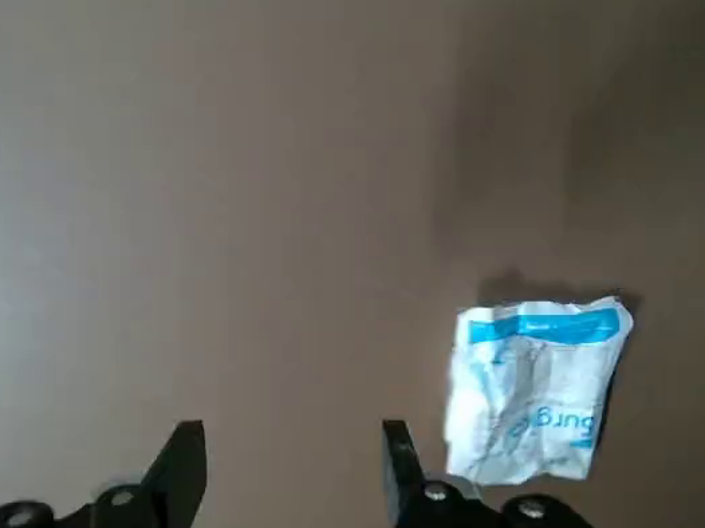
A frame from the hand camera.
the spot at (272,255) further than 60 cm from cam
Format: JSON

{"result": false}

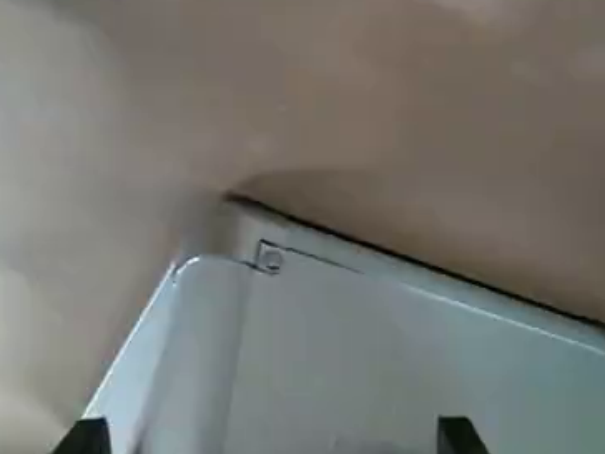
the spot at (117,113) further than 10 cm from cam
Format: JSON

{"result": true}

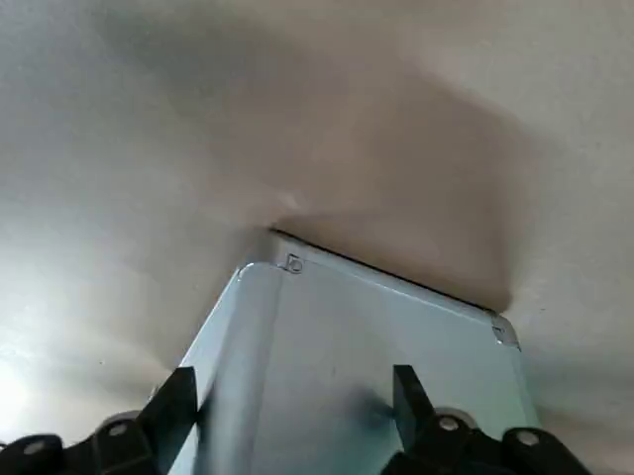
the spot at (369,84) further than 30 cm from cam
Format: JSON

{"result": false}

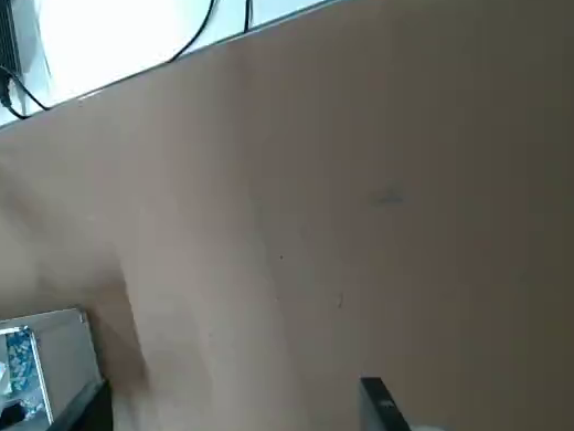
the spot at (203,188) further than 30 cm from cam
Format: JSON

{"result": true}

